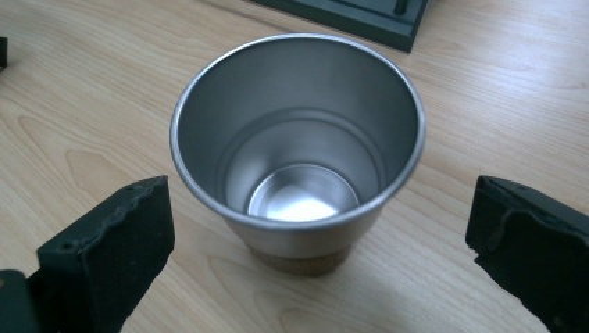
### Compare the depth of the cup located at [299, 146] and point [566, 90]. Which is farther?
point [566, 90]

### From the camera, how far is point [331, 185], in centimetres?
approximately 15.3 cm

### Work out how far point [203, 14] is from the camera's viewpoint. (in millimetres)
approximately 272 mm

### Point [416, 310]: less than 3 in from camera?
no

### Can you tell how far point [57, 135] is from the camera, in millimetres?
approximately 209 mm

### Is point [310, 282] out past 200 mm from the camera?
no

